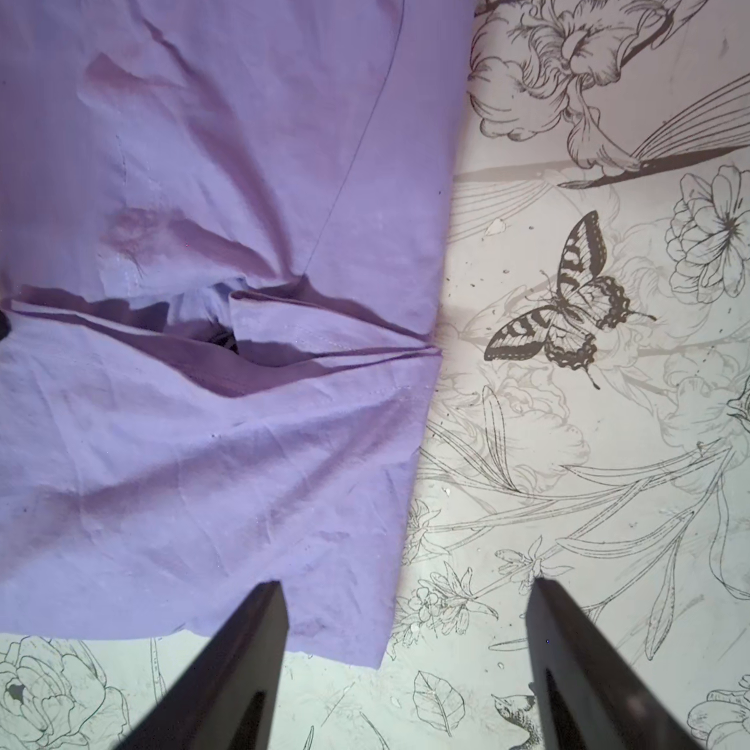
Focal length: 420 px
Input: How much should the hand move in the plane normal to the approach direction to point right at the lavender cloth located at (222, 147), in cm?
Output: 9.8 cm to the left; 8.6 cm up
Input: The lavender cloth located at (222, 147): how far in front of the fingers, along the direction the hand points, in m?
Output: 0.181 m
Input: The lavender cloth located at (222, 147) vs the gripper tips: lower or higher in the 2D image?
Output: higher
